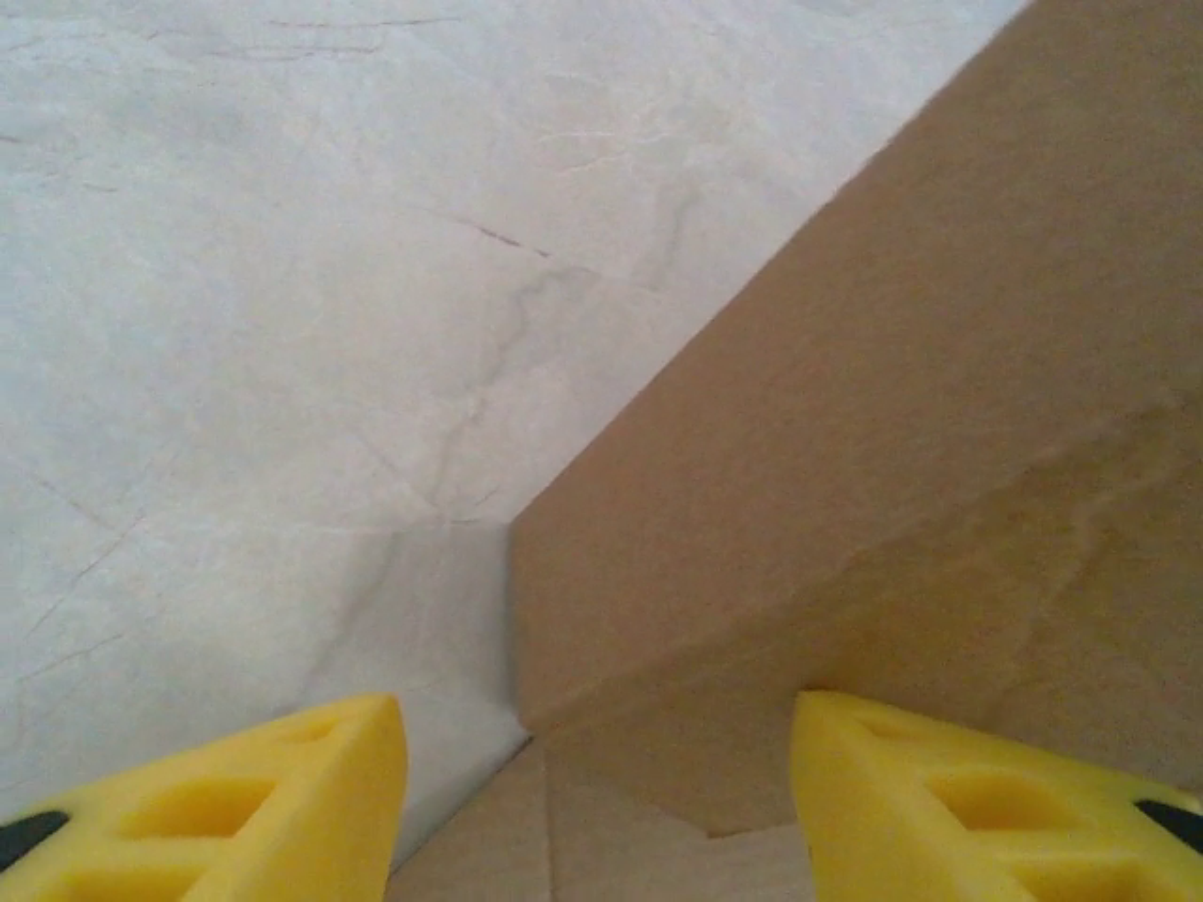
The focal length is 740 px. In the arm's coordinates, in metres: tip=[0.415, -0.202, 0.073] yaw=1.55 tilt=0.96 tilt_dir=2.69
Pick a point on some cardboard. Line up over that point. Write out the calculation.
Cardboard: pixel (908, 483)
Spot straight below the gripper: (453, 740)
Offset right in the image ≈ 0.008 m
Offset up in the image ≈ 0.021 m
Image right, in the arm's axes = (cos(yaw), sin(yaw)) = (cos(1.55), sin(1.55)) = (0.021, 1.000)
Image up, in the arm's axes = (-sin(yaw), cos(yaw)) = (-1.000, 0.021)
Move = offset right × image right + offset up × image up = 0.008 × (0.021, 1.000) + 0.021 × (-1.000, 0.021) = (-0.021, 0.008) m
Goal = tip + move = (0.415, -0.202) + (-0.021, 0.008) = (0.394, -0.194) m
Distance to move = √((-0.021)² + 0.008²) = 0.022 m
Lined up before the move (within 0.02 m)? 0.022 ≥ 0.02, so no
